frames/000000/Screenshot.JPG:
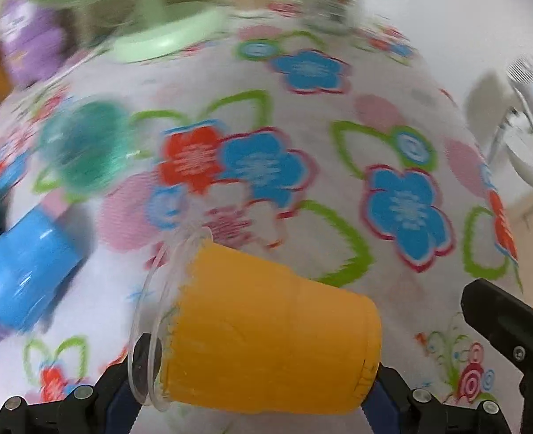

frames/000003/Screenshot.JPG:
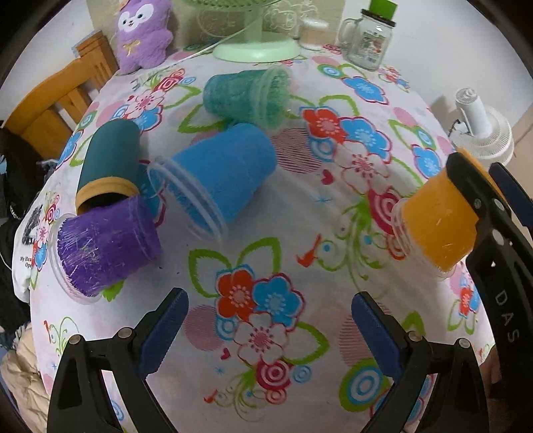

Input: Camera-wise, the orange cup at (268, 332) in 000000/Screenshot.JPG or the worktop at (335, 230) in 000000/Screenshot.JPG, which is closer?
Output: The orange cup is closer.
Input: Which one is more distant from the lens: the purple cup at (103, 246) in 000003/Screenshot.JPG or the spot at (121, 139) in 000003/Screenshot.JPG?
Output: The more distant is the spot at (121, 139) in 000003/Screenshot.JPG.
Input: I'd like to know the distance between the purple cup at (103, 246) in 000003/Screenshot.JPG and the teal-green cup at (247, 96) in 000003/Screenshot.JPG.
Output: About 0.166 meters.
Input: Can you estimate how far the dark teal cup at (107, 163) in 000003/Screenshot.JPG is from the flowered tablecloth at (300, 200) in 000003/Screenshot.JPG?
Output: Estimated: 0.178 meters.
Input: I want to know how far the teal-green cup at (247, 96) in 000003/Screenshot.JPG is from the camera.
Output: About 0.153 meters from the camera.
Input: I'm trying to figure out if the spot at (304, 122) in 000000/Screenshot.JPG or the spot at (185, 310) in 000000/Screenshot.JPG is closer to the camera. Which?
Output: Looks like the spot at (185, 310) in 000000/Screenshot.JPG.
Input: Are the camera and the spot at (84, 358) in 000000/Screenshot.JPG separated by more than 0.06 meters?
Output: Yes.
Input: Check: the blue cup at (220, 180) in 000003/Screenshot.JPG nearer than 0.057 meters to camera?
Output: No.
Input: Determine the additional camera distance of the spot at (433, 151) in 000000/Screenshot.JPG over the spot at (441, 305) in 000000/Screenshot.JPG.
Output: 0.058 meters.
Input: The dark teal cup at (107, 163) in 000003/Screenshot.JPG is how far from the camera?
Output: That's 0.128 meters.
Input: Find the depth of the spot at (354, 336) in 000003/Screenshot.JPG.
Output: 0.144 meters.
